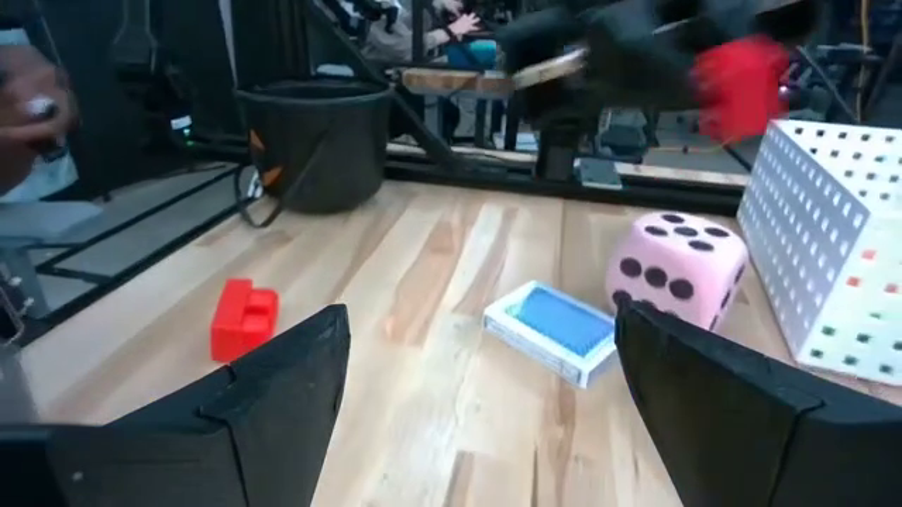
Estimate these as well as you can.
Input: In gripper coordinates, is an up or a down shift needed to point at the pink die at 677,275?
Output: down
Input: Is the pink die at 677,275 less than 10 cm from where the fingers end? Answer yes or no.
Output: no
